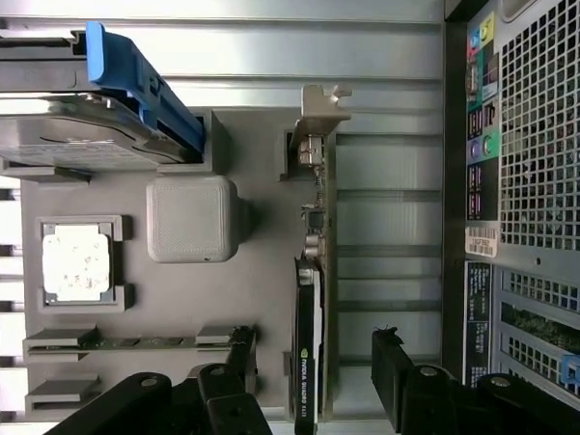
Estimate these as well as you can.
1. What's the distance from my viewpoint to the single gpu at (309,289) (meters)?
about 0.189 m
2. nearer the camera? the point at (130,13) or the point at (542,11)
the point at (542,11)
3. In this picture, how far from the camera is the point at (342,152) (meters)?
about 0.271 m
